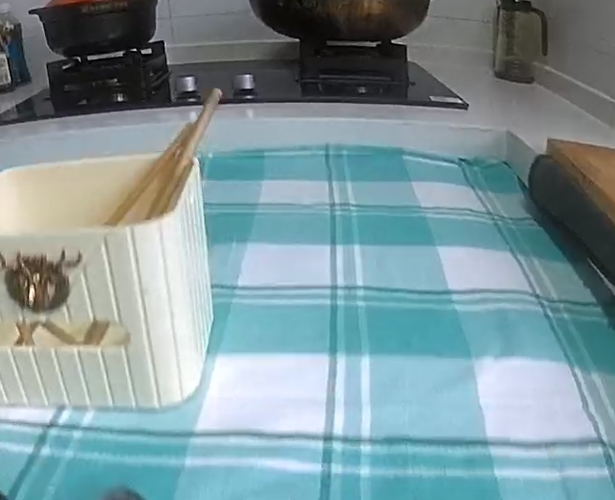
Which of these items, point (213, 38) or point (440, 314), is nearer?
point (440, 314)

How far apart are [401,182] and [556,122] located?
313mm

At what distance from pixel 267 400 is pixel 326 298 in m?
0.128

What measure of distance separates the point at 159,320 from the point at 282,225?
28.2cm

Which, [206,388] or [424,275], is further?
[424,275]

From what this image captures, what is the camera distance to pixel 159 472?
29.8 cm

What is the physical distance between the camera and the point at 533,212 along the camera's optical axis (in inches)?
25.81

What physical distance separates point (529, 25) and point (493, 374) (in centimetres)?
94.7

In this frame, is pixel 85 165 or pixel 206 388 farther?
pixel 85 165

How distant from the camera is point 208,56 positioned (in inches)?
48.96

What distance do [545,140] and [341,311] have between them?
0.438m

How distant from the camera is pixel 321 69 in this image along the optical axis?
3.154 ft

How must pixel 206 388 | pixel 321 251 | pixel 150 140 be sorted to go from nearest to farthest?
pixel 206 388 < pixel 321 251 < pixel 150 140

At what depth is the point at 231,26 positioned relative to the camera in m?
1.249

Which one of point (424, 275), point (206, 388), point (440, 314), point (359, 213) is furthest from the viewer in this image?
point (359, 213)

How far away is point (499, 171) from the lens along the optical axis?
746 mm

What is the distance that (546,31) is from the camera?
1.079m

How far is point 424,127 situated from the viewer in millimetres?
766

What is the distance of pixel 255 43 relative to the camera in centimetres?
125.1

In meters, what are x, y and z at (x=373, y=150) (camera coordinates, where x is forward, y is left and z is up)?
(0.770, -0.089, 0.131)

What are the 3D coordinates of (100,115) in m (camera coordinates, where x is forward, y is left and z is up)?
(0.818, 0.292, 0.206)

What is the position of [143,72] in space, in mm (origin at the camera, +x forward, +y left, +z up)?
(981, 270, 320)

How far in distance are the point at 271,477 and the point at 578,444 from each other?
0.628 ft
